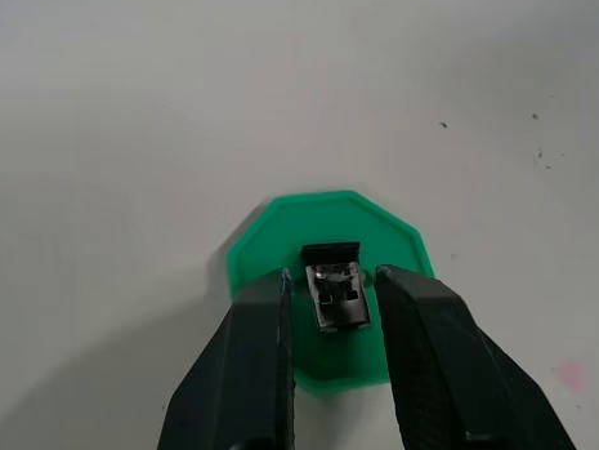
- Quick check: how far is the spot at column 443, row 317 from the spot at column 256, row 246?
(a) 54 millimeters (b) 34 millimeters (c) 85 millimeters
- (a) 54 millimeters
- From the camera's point of view, is the spot at column 570, row 391 more than 88 millimeters away?
(a) No (b) Yes
- (b) Yes
- Range to the spot at column 144, row 320?
(a) 59 millimeters (b) 198 millimeters (c) 108 millimeters (d) 363 millimeters
- (c) 108 millimeters
